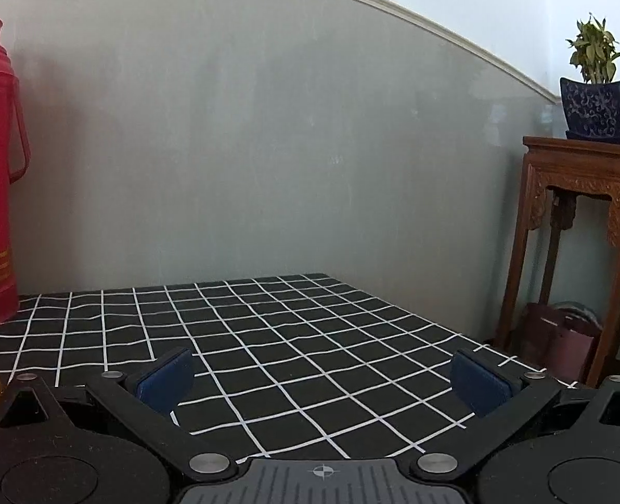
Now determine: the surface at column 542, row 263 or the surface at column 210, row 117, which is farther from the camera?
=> Of the surface at column 542, row 263 and the surface at column 210, row 117, the more remote from the camera is the surface at column 542, row 263.
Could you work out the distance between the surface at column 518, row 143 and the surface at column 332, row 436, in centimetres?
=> The straight-line distance between the surface at column 518, row 143 and the surface at column 332, row 436 is 102.9 centimeters.
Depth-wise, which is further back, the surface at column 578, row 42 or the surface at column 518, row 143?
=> For the surface at column 578, row 42 versus the surface at column 518, row 143, the deeper object is the surface at column 518, row 143.
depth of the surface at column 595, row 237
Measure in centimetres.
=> Measured from the camera, the surface at column 595, row 237 is 95.0 centimeters away.
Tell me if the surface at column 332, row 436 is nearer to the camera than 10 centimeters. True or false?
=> false
